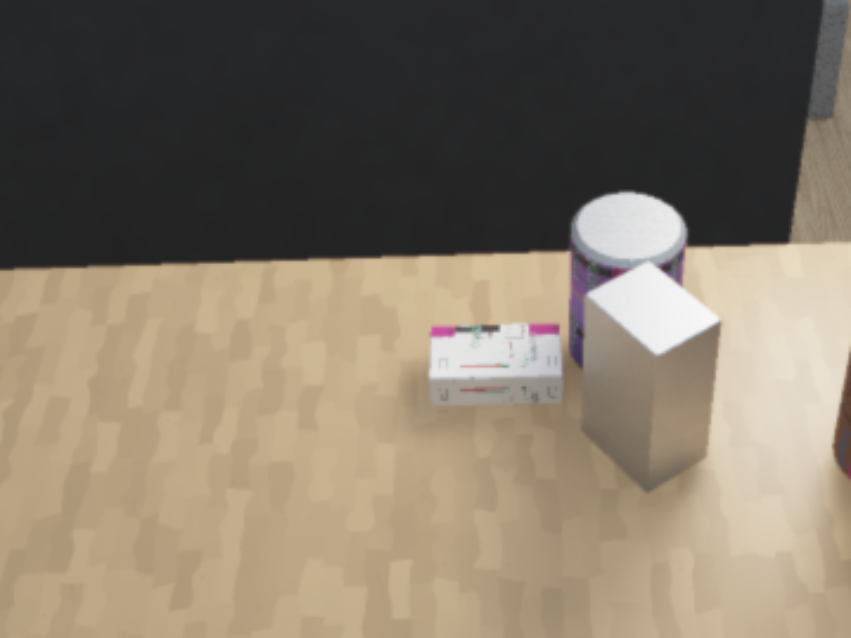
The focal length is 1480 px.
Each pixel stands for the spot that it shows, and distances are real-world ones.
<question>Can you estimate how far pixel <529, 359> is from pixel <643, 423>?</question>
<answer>~0.11 m.</answer>
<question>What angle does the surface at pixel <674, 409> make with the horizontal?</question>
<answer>~90 degrees.</answer>
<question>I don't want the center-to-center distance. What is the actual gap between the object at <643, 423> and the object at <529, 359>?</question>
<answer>~0.03 m.</answer>
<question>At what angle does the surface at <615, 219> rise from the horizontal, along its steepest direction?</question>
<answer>~0 degrees.</answer>
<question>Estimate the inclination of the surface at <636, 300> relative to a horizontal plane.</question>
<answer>~0 degrees.</answer>
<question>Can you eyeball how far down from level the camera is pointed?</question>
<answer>~43 degrees.</answer>
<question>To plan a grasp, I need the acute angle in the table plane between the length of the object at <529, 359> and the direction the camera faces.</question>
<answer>~86 degrees.</answer>
